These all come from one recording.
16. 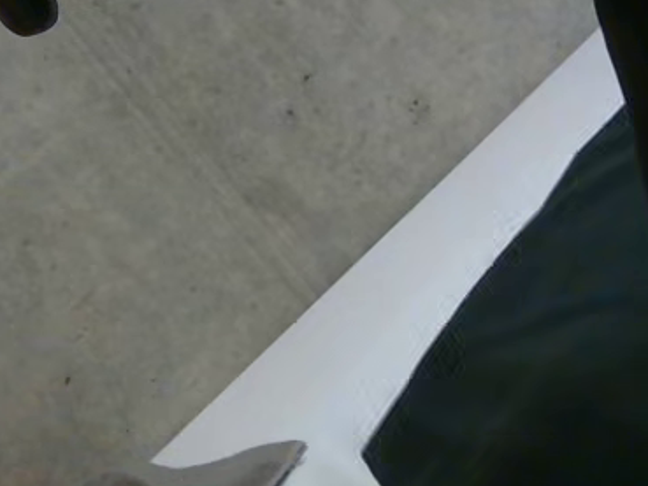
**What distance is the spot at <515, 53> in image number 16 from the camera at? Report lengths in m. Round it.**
0.74 m

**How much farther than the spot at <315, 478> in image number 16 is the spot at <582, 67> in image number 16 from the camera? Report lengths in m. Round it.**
0.31 m

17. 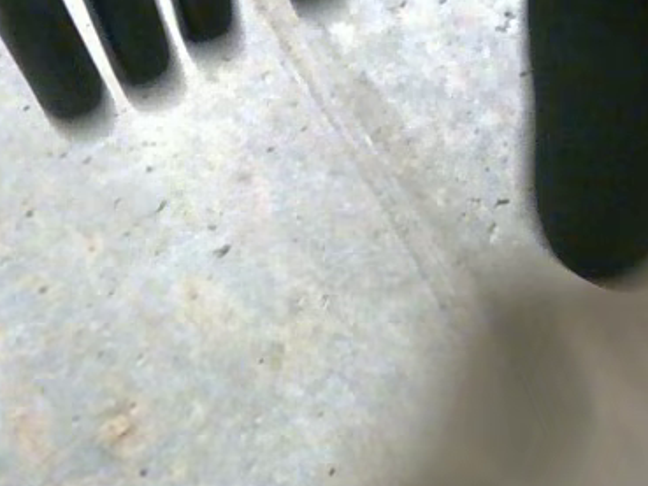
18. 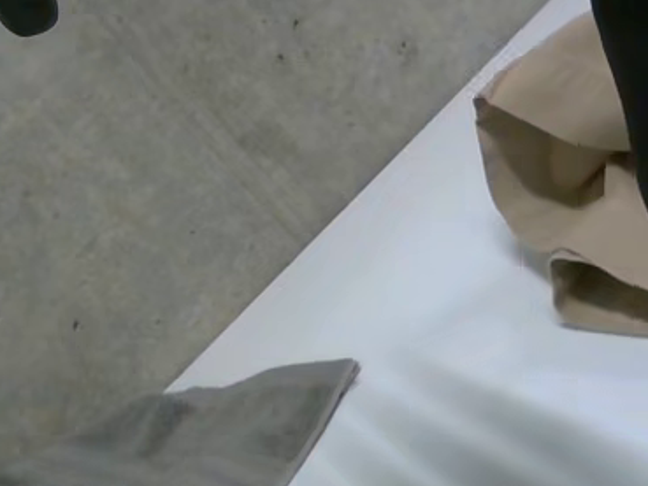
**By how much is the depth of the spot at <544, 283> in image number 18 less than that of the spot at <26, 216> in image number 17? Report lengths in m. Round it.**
0.17 m

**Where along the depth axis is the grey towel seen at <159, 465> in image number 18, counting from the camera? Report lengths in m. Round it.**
0.47 m

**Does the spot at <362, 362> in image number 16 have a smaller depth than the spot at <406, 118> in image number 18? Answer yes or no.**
yes

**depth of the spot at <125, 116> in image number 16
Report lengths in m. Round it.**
0.60 m

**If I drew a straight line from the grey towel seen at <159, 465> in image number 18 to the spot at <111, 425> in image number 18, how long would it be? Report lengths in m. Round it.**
0.13 m

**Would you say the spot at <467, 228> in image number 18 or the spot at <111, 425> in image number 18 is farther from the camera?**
the spot at <111, 425> in image number 18

